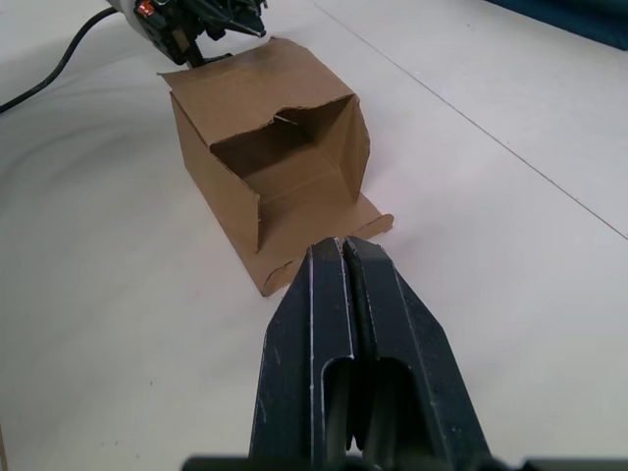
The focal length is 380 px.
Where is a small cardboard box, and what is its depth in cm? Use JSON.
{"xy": [238, 112], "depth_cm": 22.9}
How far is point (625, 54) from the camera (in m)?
0.401
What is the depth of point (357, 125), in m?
0.247
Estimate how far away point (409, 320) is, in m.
0.066
